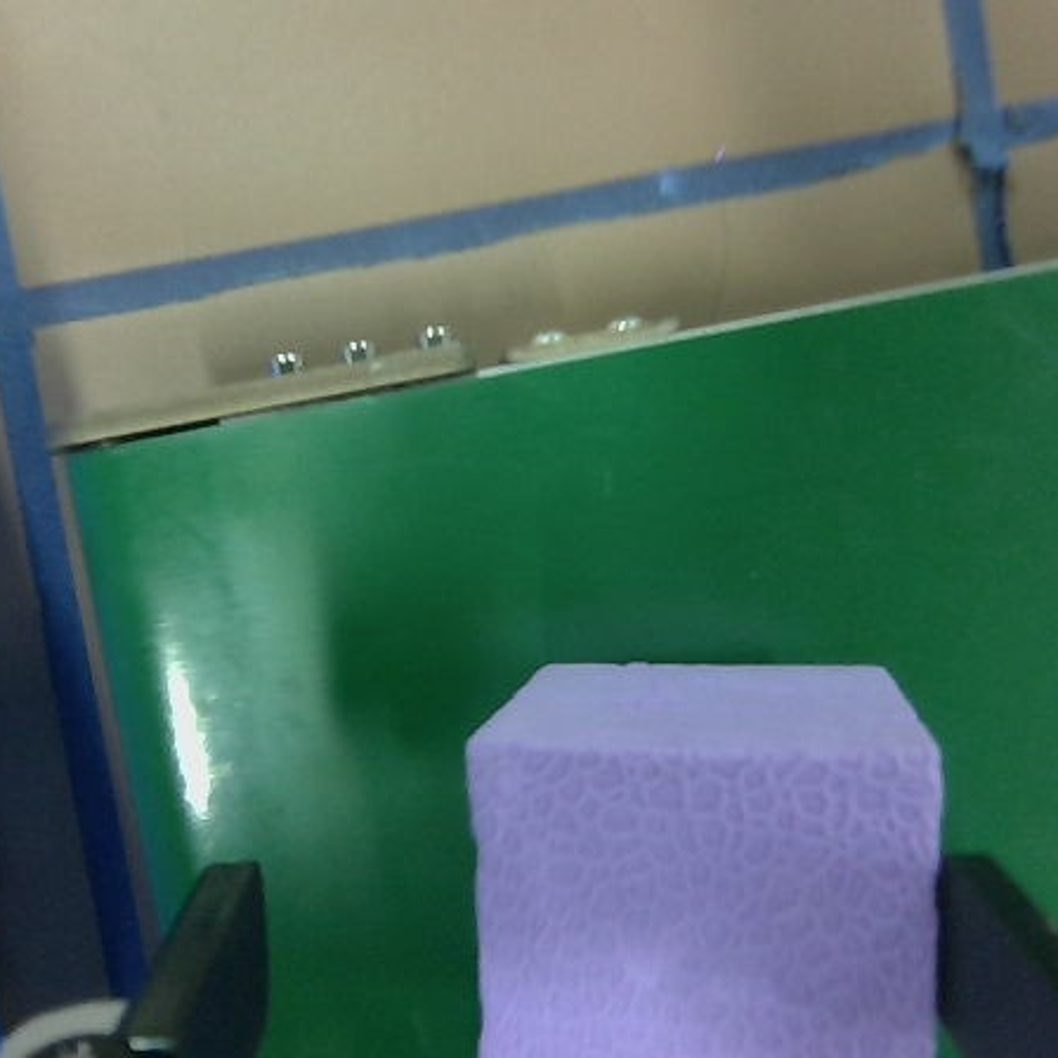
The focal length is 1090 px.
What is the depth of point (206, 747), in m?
0.202
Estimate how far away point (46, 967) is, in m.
0.272
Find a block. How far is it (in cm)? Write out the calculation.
Pixel: (702, 858)
Edge pixels: (478, 860), (938, 860)
Apparent size = 938 - 478 = 460 px
Physical size ~ 6.1 cm
Depth = focal length * physical size / apparent size = 1090 * 6.1 / 460 = 14.5 cm
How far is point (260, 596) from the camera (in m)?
0.201
